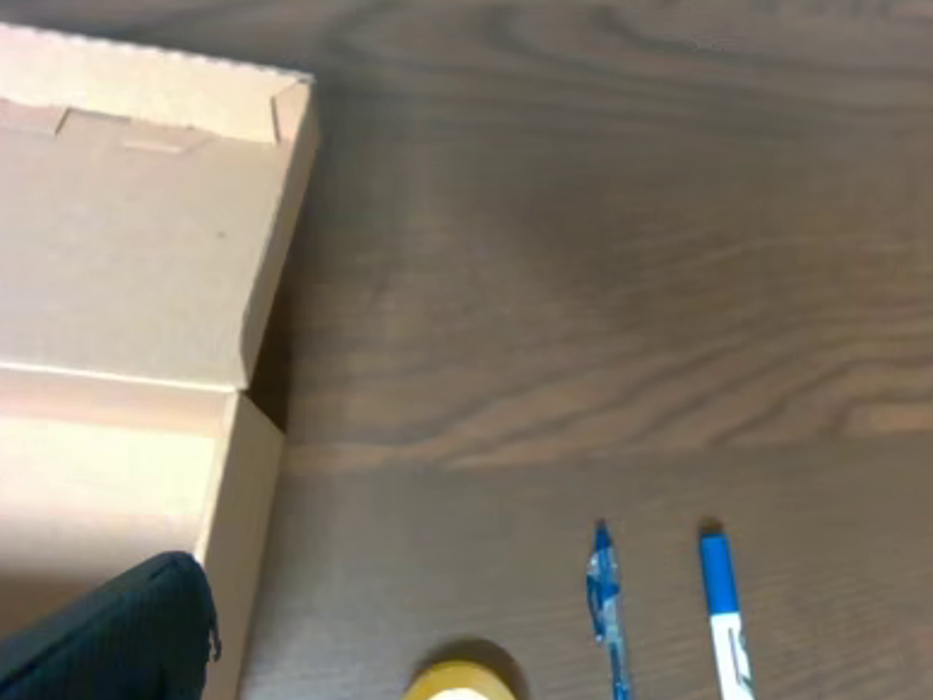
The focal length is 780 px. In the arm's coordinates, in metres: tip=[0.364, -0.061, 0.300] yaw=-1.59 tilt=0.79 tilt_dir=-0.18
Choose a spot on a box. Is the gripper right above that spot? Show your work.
Box: pixel (66, 174)
Spot straight below the gripper: (476, 609)
Offset right in the image: about -0.191 m
Offset up in the image: about 0.175 m
Image right, in the arm's axes = (cos(yaw), sin(yaw)) = (cos(-1.59), sin(-1.59)) = (-0.019, -1.000)
Image up, in the arm's axes = (-sin(yaw), cos(yaw)) = (1.000, -0.019)
Move = offset right * image right + offset up * image up = -0.191 * (-0.019, -1.000) + 0.175 * (1.000, -0.019) = (0.179, 0.188) m
Goal = tip + move = (0.364, -0.061) + (0.179, 0.188) = (0.543, 0.127) m
Length of the move = sqrt(0.179^2 + 0.188^2) = 0.260 m
Lined up (within 0.02 m)? 0.260 >= 0.02, so no
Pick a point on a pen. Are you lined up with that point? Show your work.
Pen: pixel (599, 568)
Spot straight below the gripper: (476, 609)
Offset right in the image: about 0.061 m
Offset up in the image: about 0.020 m
Image right, in the arm's axes = (cos(yaw), sin(yaw)) = (cos(-1.59), sin(-1.59)) = (-0.019, -1.000)
Image up, in the arm's axes = (-sin(yaw), cos(yaw)) = (1.000, -0.019)
Move = offset right * image right + offset up * image up = 0.061 * (-0.019, -1.000) + 0.020 * (1.000, -0.019) = (0.019, -0.061) m
Goal = tip + move = (0.364, -0.061) + (0.019, -0.061) = (0.383, -0.122) m
Length of the move = sqrt(0.019^2 + (-0.061)^2) = 0.064 m
Lined up (within 0.02 m)? 0.064 >= 0.02, so no
